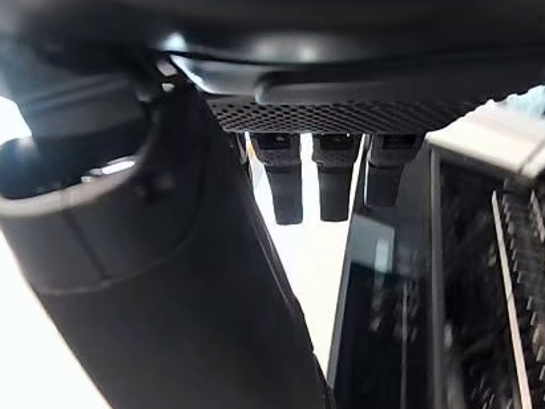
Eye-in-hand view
- distance camera to pixel (164, 311) (centimetres): 6
- depth at pixel (289, 162) (centimetres): 16
- estimated 3D distance, pixel (289, 162) to pixel (206, 380) (centimetres): 10
- pixel (206, 380) camera range (centimetres): 7
- 3D distance between pixel (190, 17) and pixel (164, 311) (centimetres): 4
- pixel (69, 105) distance from lens (centimetres): 5
- lens-to-pixel (164, 113) distance (centimetres): 6
